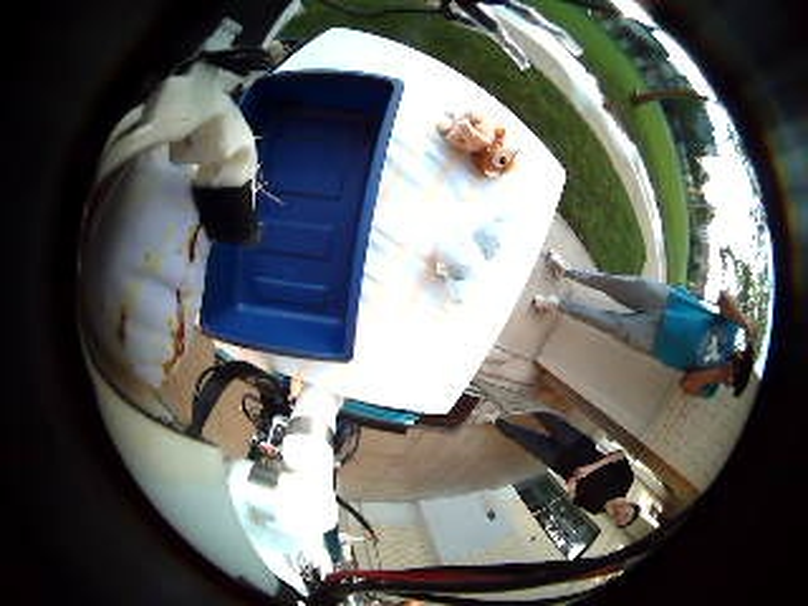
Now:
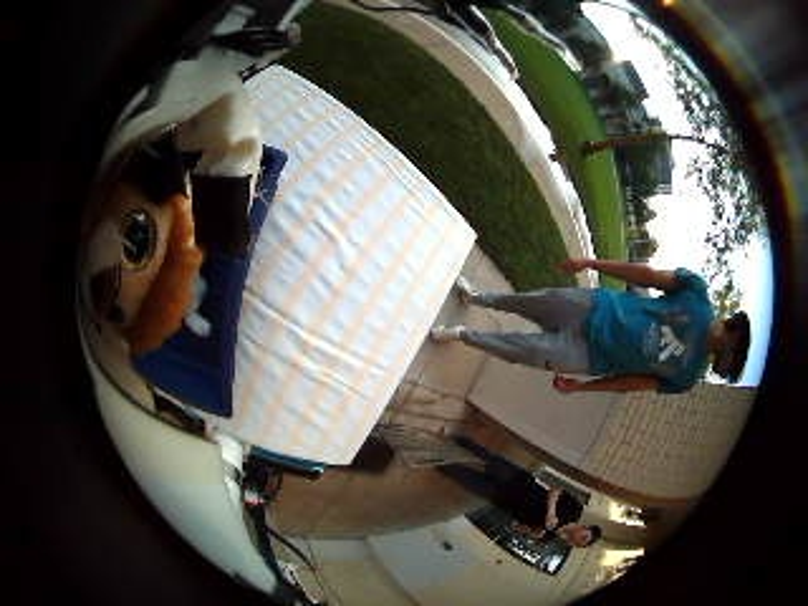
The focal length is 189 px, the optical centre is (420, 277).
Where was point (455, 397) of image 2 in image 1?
[524, 358]
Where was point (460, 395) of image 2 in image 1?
[529, 355]
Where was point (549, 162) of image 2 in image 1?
[602, 112]
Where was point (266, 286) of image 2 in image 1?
[387, 217]
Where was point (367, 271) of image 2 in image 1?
[480, 202]
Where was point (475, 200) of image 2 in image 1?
hidden
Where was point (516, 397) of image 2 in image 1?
[585, 360]
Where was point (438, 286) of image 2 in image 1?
[540, 221]
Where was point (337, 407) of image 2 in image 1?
[449, 346]
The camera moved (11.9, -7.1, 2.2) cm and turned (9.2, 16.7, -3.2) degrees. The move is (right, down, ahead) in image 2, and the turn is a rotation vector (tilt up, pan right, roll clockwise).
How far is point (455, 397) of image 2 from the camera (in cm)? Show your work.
In image 1: (524, 358)
Lens distortion: too large to triangulate
Estimated depth ≈ 151.5 cm
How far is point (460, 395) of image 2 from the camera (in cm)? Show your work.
In image 1: (529, 355)
Lens distortion: too large to triangulate
Estimated depth ≈ 154.6 cm
